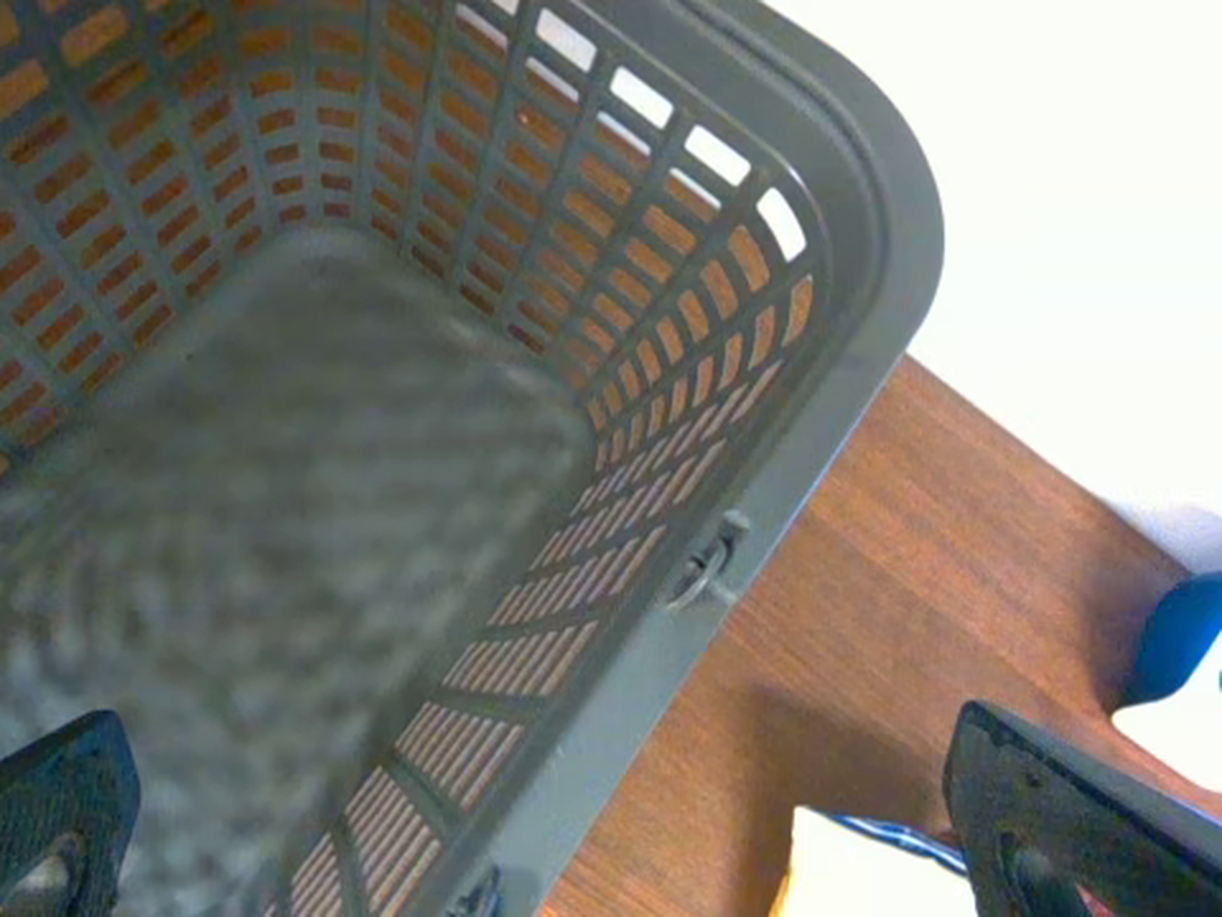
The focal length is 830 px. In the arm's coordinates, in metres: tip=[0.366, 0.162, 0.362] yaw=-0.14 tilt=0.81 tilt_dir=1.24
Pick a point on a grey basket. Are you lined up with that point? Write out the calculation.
Grey basket: at (800, 383)
Spot straight below the gripper: (412, 745)
Error right in the picture ≈ 0.097 m
Error up in the picture ≈ 0.101 m
Picture right, in the arm's axes = (cos(yaw), sin(yaw)) = (cos(-0.14), sin(-0.14)) = (0.990, -0.140)
Picture up, in the arm's axes = (-sin(yaw), cos(yaw)) = (0.140, 0.990)
Move = error right * picture right + error up * picture up = 0.097 * (0.990, -0.140) + 0.101 * (0.140, 0.990) = (0.110, 0.086) m
Target = tip + move = (0.366, 0.162) + (0.110, 0.086) = (0.476, 0.248) m
Length of the move = sqrt(0.110^2 + 0.086^2) = 0.140 m
Lined up (within 0.02 m)? 0.140 >= 0.02, so no
